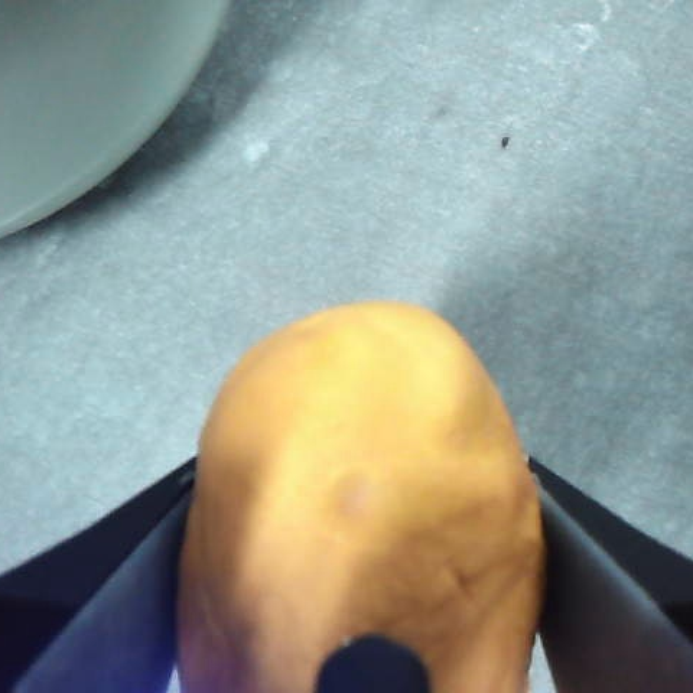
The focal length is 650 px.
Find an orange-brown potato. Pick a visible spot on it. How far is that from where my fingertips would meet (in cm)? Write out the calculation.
Where the fingertips would meet: at (361, 470), depth ≈ 13.4 cm
Orange-brown potato: at (365, 498), depth ≈ 8.3 cm
Ahead = object depth − fingertip depth = 8.3 − 13.4 = -5.1 cm
Right of the fingertips ≈ 0.1 cm
Down from the fingertips ≈ -0.6 cm
Total distance = √(ahead² + right² + down²) = √((-5.1)² + 0.1² + (-0.6)²) = 5.1 cm
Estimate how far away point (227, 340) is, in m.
0.226
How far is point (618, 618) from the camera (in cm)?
8.8
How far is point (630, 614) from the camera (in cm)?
8.5
